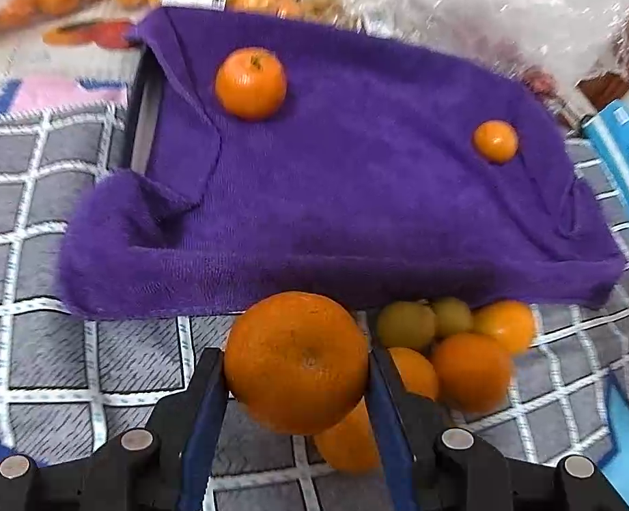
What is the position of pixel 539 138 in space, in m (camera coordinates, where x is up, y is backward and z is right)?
(0.101, -0.317, 0.197)

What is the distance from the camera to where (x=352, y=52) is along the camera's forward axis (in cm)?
29.2

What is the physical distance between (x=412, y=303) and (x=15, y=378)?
0.177m

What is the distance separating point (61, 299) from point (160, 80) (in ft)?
0.477

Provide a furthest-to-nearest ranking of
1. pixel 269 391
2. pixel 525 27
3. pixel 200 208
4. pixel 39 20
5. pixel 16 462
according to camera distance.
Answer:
pixel 525 27, pixel 39 20, pixel 200 208, pixel 269 391, pixel 16 462

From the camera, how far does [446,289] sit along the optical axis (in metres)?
0.201

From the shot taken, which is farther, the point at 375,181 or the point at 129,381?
the point at 375,181

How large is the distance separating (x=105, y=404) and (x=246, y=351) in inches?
3.30

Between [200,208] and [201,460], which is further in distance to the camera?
[200,208]

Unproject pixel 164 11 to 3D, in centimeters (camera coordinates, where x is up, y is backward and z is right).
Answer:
(16.4, -23.4, -9.9)

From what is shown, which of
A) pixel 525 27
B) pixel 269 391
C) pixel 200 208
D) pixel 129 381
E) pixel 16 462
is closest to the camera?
pixel 16 462

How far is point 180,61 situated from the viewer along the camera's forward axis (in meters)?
0.230

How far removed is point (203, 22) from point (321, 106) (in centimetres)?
10.2

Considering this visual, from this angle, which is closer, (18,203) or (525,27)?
(18,203)

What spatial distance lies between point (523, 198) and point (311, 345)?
255 mm

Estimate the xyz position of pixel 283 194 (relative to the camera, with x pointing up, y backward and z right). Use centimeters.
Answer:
(3.3, -22.3, -1.6)

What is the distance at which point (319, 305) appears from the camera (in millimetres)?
114

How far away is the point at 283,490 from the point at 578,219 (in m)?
0.272

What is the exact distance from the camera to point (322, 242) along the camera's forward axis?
0.702 feet

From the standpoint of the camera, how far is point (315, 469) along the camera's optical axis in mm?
159

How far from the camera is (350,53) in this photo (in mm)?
292

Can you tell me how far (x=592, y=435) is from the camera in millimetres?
208

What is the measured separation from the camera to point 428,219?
0.249 metres
